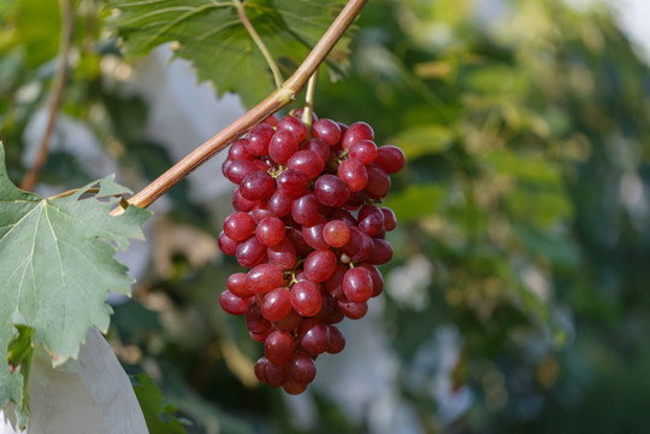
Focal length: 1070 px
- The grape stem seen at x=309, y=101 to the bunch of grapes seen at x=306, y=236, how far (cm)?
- 9.6 cm
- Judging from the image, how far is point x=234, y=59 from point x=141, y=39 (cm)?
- 7.8 cm
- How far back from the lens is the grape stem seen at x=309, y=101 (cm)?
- 71.9 cm
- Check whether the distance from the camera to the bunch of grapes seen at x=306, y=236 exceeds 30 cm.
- Yes
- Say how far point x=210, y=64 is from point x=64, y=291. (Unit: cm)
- 29.8 cm
